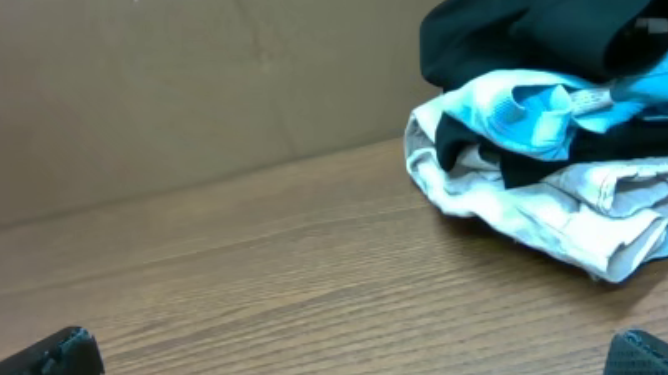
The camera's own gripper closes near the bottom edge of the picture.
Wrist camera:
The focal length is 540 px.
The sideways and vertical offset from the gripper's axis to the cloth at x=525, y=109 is 4.1 in right and 1.5 in down.
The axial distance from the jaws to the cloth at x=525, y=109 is 9.4 in.
